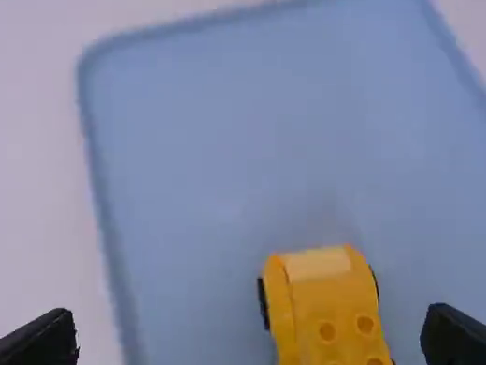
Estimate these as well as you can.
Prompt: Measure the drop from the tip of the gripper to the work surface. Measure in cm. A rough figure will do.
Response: I'd estimate 12 cm.

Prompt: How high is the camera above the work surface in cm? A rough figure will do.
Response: The camera is at 22 cm.

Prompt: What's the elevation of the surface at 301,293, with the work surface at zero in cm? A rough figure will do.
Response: Its height is 6 cm.

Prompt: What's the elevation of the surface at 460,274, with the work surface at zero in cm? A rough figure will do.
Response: Its height is 0 cm.

